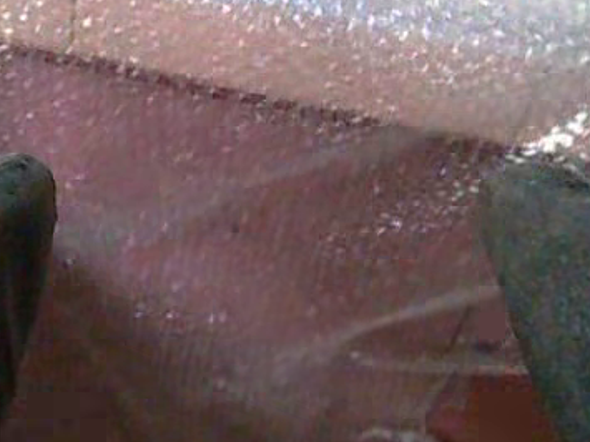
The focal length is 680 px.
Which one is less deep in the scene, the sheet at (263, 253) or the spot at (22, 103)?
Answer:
The spot at (22, 103) is closer.
